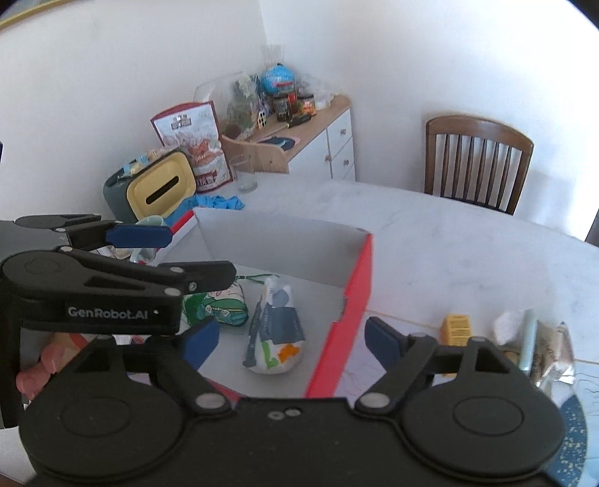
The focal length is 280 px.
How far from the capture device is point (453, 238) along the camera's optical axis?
0.422 metres

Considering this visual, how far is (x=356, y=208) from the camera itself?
1.727 feet

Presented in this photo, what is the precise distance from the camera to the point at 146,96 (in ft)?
2.015

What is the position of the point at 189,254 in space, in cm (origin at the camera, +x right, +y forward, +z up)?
(-16.6, 42.6, 0.2)

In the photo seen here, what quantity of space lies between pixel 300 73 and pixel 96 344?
4.159ft

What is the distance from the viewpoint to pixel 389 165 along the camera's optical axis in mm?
1167

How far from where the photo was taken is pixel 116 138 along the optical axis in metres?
0.578

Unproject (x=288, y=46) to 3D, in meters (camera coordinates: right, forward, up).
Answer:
(-0.021, 0.961, 0.903)

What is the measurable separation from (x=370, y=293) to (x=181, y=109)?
56.2cm

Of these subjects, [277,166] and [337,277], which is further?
[277,166]

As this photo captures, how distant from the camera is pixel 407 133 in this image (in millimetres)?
1025

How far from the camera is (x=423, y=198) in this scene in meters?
0.513

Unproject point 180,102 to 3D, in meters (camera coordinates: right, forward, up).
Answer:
(-0.351, 0.726, 0.476)

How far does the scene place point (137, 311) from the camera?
90mm

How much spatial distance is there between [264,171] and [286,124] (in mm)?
273

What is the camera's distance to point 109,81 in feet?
1.612

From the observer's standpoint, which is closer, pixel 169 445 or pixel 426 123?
pixel 169 445

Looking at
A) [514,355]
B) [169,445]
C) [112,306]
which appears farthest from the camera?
[514,355]

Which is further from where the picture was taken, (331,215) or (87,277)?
(331,215)

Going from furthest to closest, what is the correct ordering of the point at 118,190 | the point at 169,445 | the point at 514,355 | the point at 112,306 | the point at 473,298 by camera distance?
the point at 118,190 → the point at 473,298 → the point at 514,355 → the point at 112,306 → the point at 169,445

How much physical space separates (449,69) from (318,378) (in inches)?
44.00

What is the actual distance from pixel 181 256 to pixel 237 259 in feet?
0.307

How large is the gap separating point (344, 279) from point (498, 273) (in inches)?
9.94
